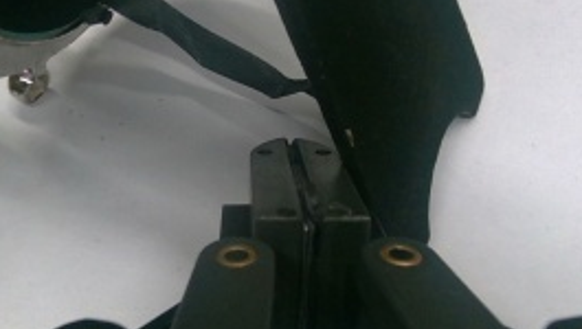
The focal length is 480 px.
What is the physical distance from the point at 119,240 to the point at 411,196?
0.230 ft

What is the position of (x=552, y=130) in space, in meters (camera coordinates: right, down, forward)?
(0.070, -0.009, 0.134)

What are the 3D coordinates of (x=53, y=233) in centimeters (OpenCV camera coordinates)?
(-6.1, 1.8, 11.7)

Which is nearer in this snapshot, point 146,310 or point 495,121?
point 146,310

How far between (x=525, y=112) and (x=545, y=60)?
23mm

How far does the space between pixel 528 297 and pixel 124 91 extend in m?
0.120

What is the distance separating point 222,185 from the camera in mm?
125

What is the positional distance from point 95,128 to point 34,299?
0.050m

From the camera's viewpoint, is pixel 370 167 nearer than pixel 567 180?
Yes

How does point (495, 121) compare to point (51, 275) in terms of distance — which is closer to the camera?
point (51, 275)

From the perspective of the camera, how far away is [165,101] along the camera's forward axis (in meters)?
0.140

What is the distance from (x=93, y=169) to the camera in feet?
0.417

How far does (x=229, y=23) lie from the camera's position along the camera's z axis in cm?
15.8

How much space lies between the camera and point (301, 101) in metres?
0.139

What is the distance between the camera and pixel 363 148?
3.41 inches

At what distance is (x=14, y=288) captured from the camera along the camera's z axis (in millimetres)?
109

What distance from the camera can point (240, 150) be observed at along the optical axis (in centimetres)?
13.1
